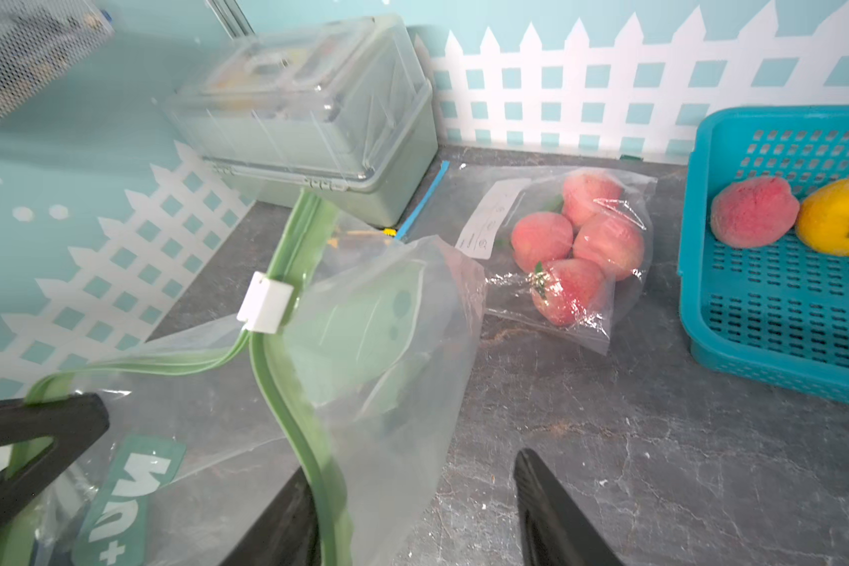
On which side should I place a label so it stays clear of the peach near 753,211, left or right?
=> Left.
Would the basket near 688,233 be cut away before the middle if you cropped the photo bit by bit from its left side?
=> No.
